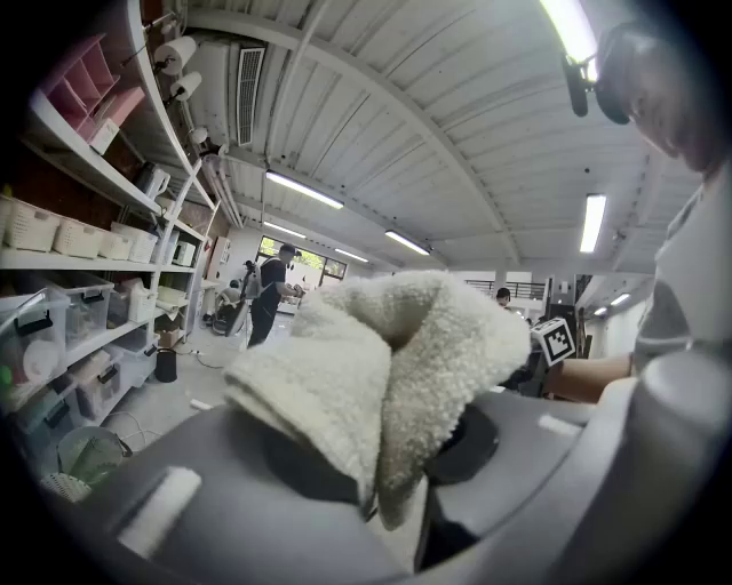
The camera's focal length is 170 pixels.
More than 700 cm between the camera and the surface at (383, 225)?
no
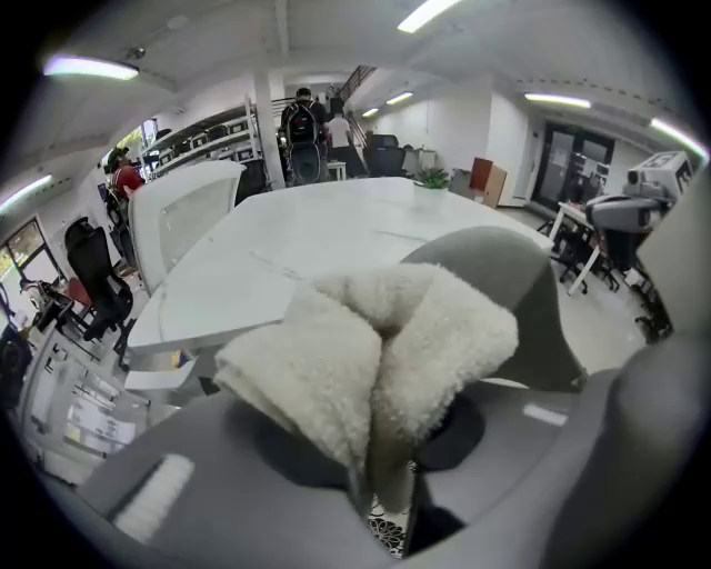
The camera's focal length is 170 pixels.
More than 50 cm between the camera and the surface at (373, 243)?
no
